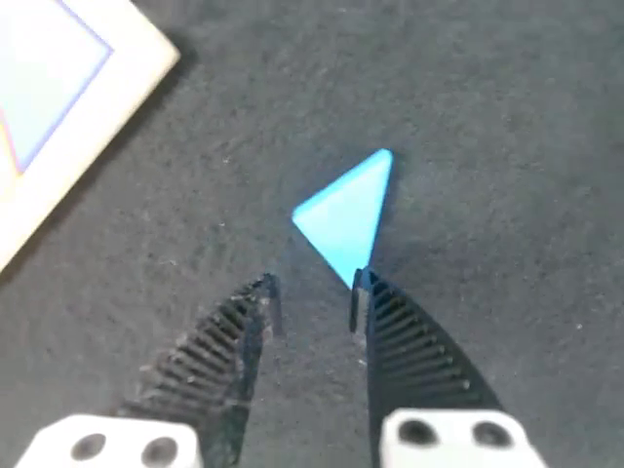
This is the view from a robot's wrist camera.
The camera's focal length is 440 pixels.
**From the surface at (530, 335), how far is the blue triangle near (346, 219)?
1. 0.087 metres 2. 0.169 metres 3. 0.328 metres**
1.

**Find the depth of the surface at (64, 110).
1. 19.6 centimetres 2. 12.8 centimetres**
2.

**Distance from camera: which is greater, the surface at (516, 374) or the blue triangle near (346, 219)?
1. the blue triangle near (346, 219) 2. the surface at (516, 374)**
2.

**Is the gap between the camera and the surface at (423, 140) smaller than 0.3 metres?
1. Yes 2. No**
1.

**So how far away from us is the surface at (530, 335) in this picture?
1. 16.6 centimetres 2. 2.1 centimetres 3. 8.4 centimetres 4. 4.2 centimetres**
1.

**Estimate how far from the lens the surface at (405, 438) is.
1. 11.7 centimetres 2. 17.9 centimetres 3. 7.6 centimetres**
3.

